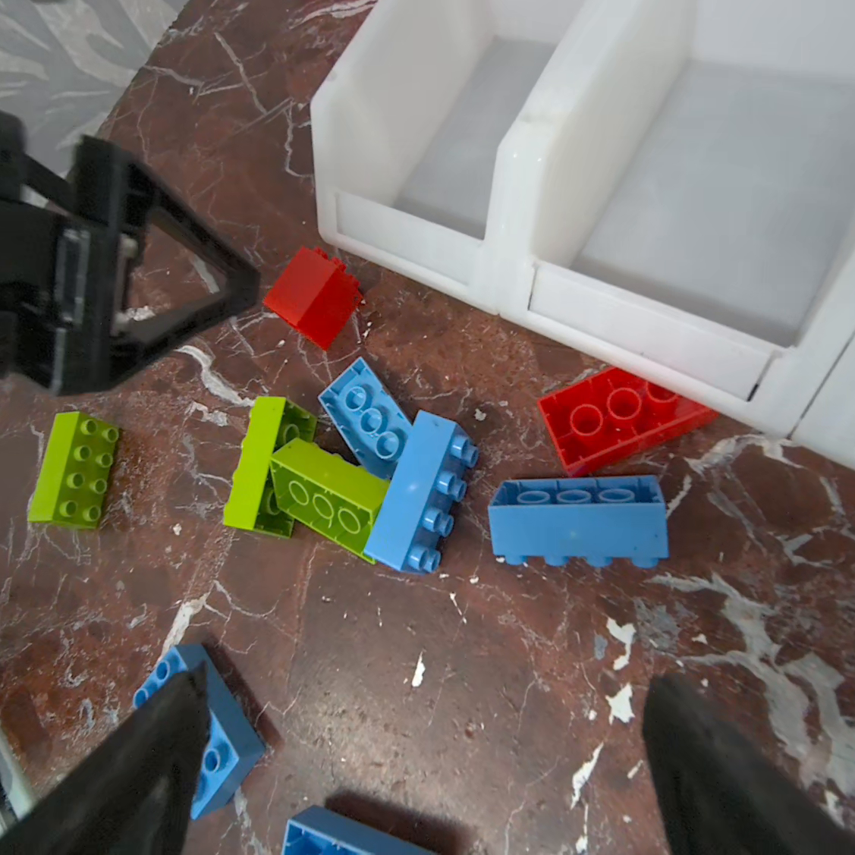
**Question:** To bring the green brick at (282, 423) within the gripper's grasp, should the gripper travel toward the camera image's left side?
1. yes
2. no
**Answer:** 1

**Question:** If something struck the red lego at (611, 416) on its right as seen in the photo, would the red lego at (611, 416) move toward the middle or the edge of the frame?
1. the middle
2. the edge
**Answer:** 1

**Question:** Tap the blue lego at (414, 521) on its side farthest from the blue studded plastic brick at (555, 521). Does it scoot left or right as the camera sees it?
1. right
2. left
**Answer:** 1

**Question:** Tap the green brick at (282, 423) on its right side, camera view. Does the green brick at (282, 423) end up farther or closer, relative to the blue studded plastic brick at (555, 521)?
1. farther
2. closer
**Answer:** 1

